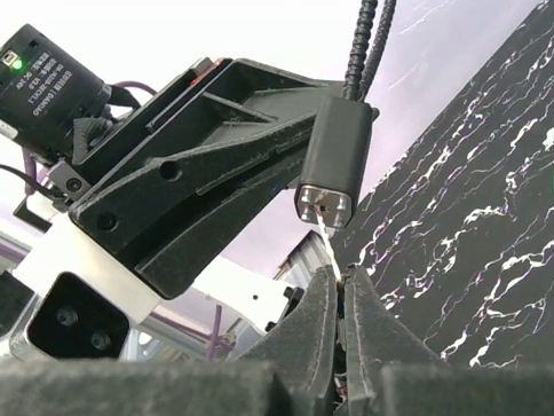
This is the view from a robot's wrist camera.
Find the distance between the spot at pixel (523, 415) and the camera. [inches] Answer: 1.2 inches from the camera.
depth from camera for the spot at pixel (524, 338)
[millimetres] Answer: 489 millimetres.
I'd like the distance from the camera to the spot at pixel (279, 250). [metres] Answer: I'd say 0.955 metres.
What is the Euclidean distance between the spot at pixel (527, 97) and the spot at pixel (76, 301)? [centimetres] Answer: The distance is about 68.9 centimetres.
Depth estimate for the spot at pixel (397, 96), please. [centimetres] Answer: 86.8 centimetres.
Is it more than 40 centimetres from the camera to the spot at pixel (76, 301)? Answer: no
